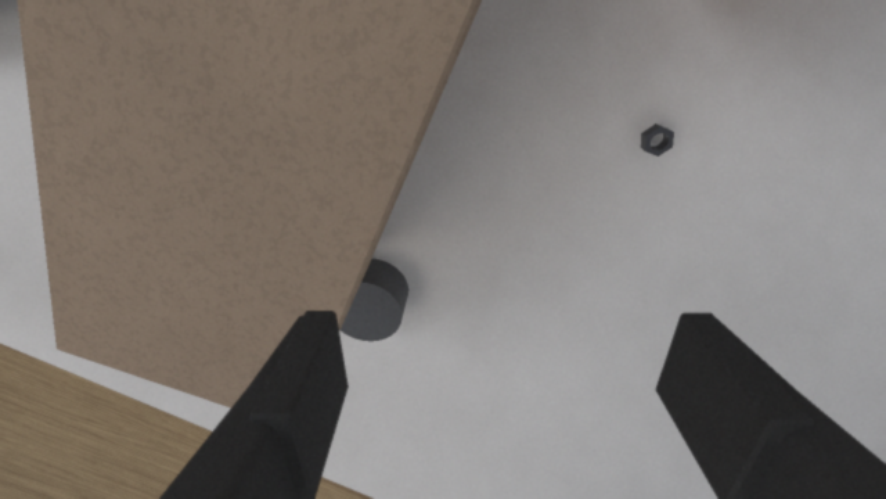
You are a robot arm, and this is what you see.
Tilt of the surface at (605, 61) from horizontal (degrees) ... 0 deg
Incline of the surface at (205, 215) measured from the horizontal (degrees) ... 0 deg
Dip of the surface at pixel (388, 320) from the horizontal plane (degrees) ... 0 deg
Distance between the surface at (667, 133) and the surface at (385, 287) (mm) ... 166 mm
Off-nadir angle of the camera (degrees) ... 31 deg
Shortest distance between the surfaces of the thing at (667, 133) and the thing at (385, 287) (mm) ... 152 mm
